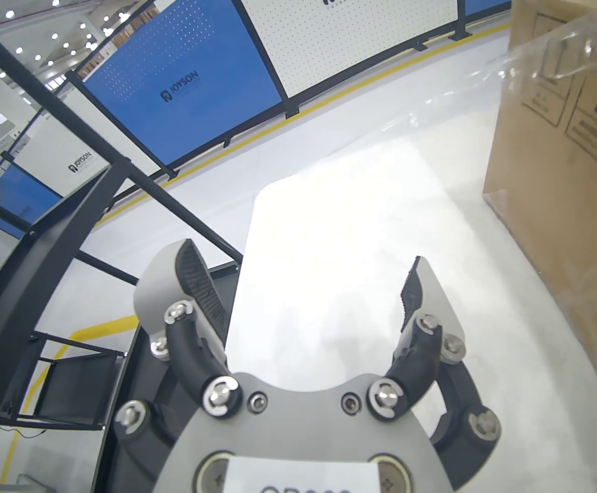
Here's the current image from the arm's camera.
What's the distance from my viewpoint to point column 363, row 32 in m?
1.56 m
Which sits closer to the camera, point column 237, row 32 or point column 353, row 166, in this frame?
point column 353, row 166
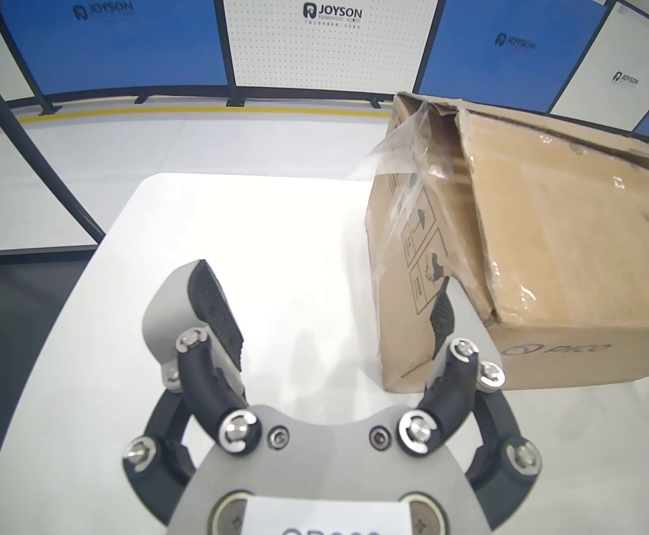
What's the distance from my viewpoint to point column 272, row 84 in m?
1.79 m
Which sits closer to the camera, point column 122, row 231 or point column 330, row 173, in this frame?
point column 122, row 231
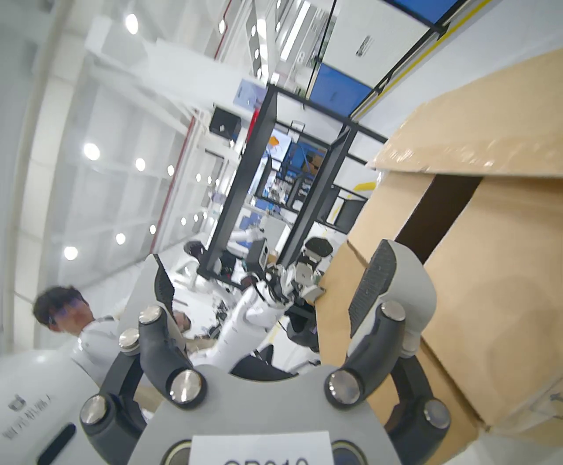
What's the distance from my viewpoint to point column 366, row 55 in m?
2.43 m
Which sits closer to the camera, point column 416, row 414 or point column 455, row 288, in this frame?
point column 416, row 414
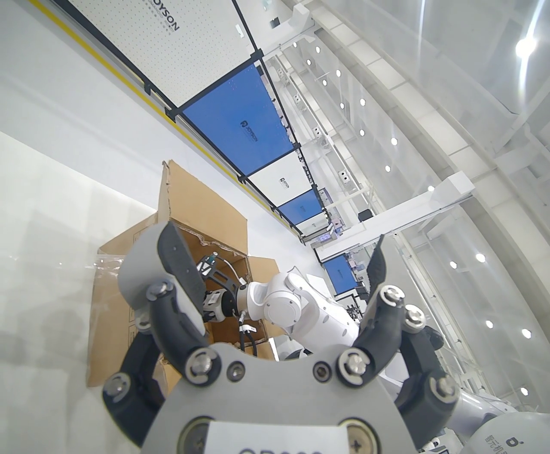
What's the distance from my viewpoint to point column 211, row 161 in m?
2.68 m
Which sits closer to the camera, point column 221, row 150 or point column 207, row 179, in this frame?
point column 207, row 179
